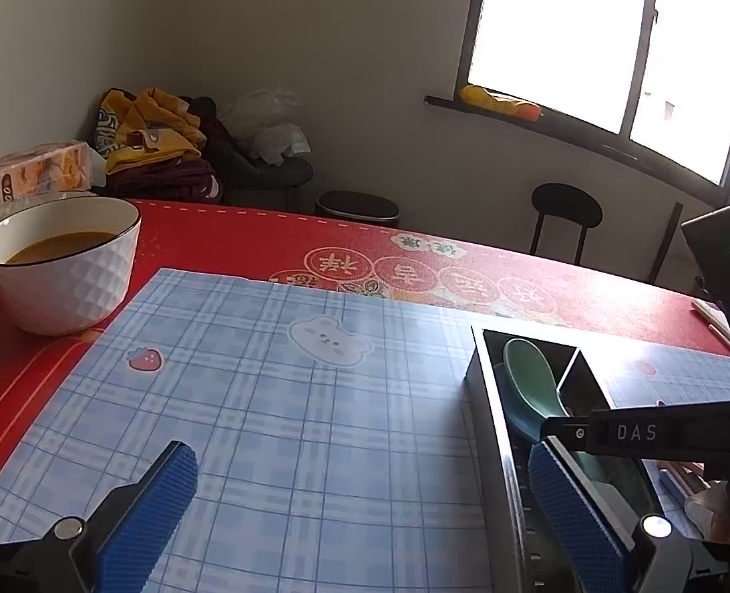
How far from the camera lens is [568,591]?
0.486 feet

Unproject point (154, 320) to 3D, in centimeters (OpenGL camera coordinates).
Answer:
(-16.6, -1.7, -29.5)

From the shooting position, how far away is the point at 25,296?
214 mm

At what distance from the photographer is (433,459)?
223 mm

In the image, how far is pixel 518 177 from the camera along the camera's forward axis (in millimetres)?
1210

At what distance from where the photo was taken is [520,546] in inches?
5.33

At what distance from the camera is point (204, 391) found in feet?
0.789

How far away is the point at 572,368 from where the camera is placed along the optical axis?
11.14 inches

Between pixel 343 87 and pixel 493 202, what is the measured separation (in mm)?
582

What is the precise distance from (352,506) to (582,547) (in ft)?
0.458

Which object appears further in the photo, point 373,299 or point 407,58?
point 407,58

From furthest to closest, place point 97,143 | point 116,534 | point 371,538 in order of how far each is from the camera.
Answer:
point 97,143 > point 371,538 > point 116,534

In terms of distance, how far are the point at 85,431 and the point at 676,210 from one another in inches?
69.75

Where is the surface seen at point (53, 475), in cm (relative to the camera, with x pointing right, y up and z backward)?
(-16.7, -9.2, -15.7)

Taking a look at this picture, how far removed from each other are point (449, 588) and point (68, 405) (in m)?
0.240

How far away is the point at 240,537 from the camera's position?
16.0 centimetres

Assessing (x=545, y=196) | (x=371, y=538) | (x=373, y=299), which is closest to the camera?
(x=371, y=538)

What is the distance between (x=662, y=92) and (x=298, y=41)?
4.492 feet

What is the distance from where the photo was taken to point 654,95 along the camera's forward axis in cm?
117.3

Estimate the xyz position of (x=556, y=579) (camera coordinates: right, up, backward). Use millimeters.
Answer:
(98, -141, -155)

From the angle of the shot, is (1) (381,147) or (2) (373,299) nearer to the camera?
(2) (373,299)

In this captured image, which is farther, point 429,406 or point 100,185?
point 100,185

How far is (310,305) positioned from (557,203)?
1091 mm
